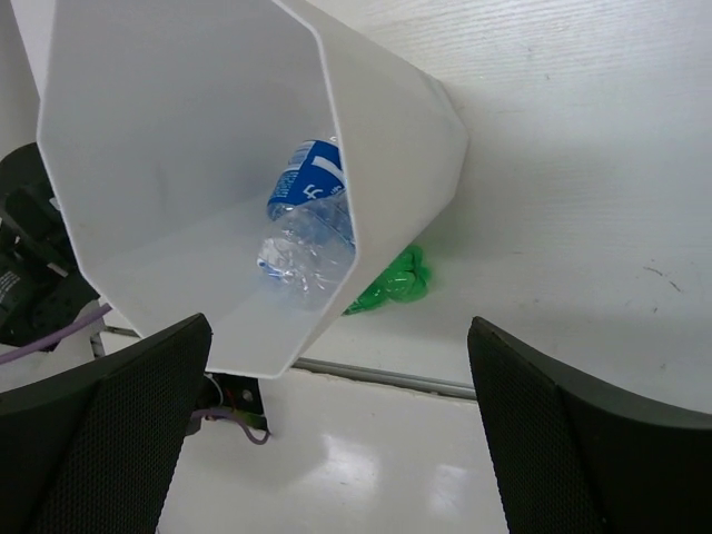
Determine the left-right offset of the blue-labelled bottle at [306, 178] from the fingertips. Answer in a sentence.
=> I need to move sideways to line up with the blue-labelled bottle at [306, 178], and the move is 3.3 cm to the left.
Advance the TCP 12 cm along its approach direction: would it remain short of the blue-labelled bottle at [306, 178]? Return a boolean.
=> True
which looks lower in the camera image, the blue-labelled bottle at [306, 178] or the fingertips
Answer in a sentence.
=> The fingertips are lower in the camera image.
